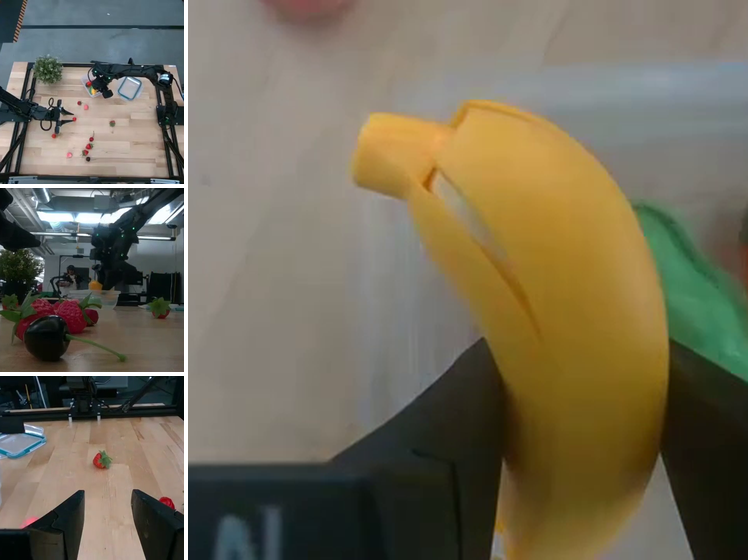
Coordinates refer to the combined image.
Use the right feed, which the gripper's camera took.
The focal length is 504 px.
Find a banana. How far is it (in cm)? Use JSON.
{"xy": [551, 312], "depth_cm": 7.6}
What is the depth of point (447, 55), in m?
0.15
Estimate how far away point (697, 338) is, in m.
0.12
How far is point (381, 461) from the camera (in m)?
0.06
